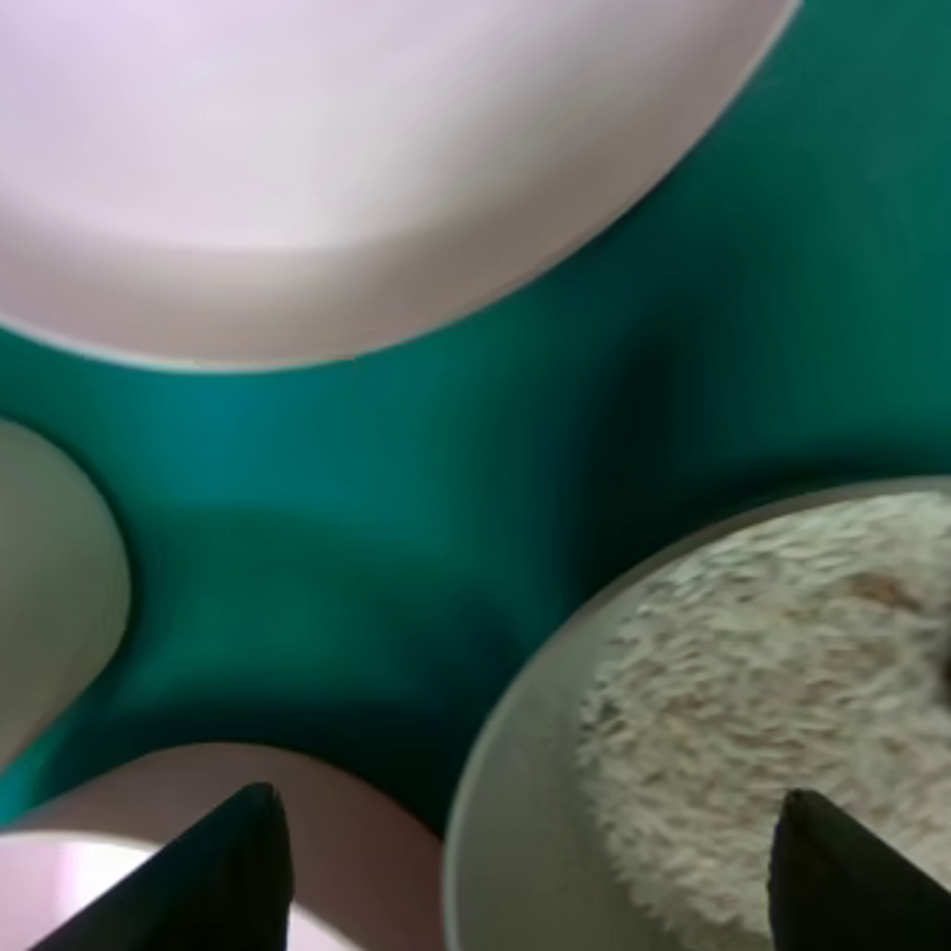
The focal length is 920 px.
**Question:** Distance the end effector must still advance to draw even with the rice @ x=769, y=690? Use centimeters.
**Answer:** around 5.4 cm

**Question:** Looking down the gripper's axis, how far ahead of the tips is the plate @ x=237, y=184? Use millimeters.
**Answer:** around 76 mm

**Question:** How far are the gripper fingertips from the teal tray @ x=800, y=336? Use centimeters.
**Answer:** around 8.8 cm

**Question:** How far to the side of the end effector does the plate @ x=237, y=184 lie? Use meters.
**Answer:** 0.045 m to the left

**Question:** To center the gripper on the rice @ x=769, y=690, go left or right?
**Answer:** right

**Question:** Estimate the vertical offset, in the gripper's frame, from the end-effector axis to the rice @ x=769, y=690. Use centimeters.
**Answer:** 2.0 cm down

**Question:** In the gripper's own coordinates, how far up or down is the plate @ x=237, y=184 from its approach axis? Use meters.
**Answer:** 0.057 m up

